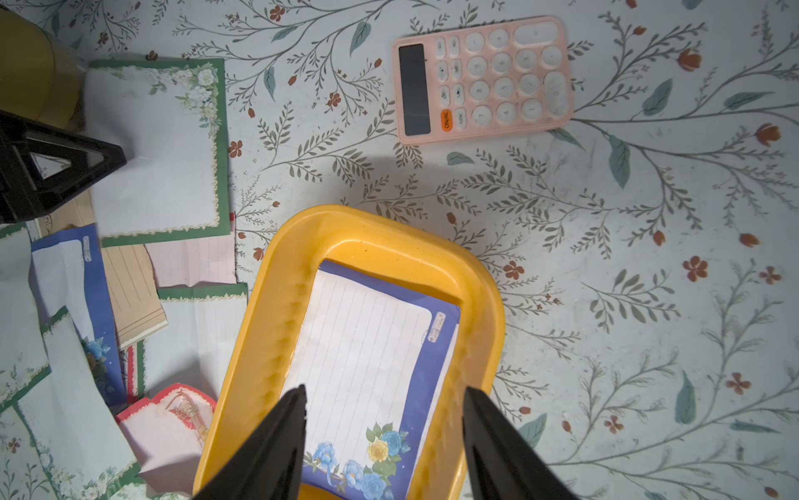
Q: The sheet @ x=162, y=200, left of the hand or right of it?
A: The lateral correction needed for the sheet @ x=162, y=200 is to the left.
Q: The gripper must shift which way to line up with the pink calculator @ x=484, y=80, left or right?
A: With the gripper as reference, the pink calculator @ x=484, y=80 sits to the right.
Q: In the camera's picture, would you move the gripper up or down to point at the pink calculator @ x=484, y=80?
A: As shown by the wrist cam, the gripper reaches the pink calculator @ x=484, y=80 in aim by moving up.
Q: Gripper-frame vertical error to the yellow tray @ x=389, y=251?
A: The up/down offset of the yellow tray @ x=389, y=251 from the tool axis, in the end effector's frame, is 23 mm down.
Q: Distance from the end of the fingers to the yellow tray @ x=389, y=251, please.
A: The yellow tray @ x=389, y=251 is located 152 mm from the end effector's fingertips.
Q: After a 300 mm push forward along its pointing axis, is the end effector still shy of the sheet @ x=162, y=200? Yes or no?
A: No.
